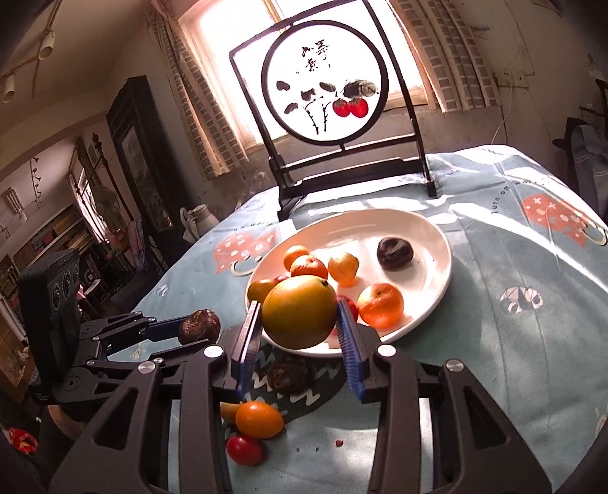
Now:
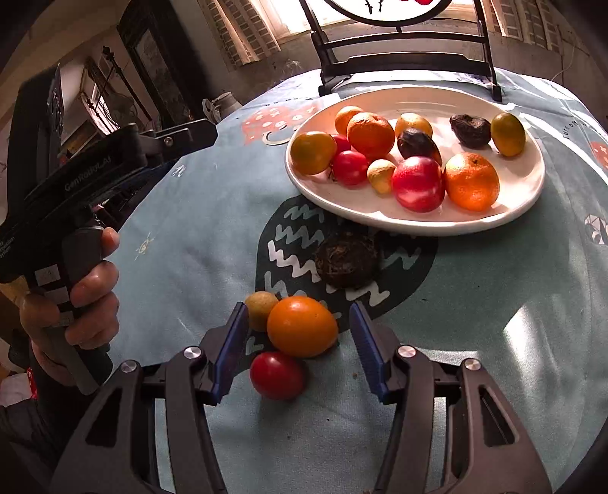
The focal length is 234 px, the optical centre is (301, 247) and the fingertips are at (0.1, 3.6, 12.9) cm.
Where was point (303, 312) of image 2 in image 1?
[259, 410]
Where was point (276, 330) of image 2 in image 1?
[242, 421]
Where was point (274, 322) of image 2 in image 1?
[240, 417]
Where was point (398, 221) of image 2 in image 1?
[320, 351]
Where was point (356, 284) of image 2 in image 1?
[295, 391]
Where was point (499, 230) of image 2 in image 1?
[407, 336]
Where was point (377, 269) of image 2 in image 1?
[311, 379]
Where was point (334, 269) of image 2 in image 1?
[278, 383]
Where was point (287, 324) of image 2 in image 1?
[249, 418]
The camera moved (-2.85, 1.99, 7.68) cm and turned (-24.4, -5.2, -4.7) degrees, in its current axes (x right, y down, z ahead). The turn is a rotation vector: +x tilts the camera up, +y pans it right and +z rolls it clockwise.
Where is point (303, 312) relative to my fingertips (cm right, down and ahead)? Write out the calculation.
In image 1: (259, 410)
Lens distortion: too large to triangulate
Estimated depth ≈ 11.7 cm
Right of the camera = (x - centre x) × depth / focal length = (303 - 301) × 11.7 / 234 = 0.1 cm
Down from the camera = (y - centre y) × depth / focal length = (312 - 247) × 11.7 / 234 = 3.2 cm
Offset = (right, down, depth) - fingertips = (0.1, 3.2, 11.7) - (0.1, 3.6, 12.9) = (0.0, -0.4, -1.2) cm
Would closing now pinch that exact spot? yes
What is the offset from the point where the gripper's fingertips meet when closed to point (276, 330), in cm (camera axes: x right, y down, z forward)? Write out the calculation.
In image 1: (242, 421)
Lens distortion: too large to triangulate
Estimated depth ≈ 11.9 cm
Right of the camera ≈ -1.3 cm
Down from the camera ≈ 4.4 cm
Offset = (right, down, depth) - fingertips = (-1.3, 4.4, 11.9) - (0.1, 3.6, 12.9) = (-1.4, 0.8, -1.0) cm
Would closing now pinch that exact spot? yes
